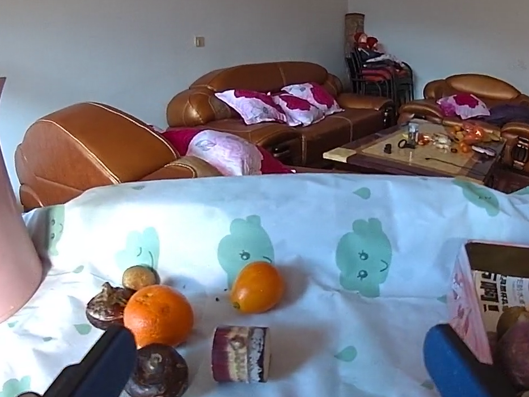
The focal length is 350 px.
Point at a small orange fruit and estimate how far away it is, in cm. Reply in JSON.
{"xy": [258, 287], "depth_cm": 23.6}
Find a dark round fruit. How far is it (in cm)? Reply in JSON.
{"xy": [157, 375], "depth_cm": 17.0}
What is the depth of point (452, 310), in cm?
22.0
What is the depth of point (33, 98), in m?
1.624
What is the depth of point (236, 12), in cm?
265.7
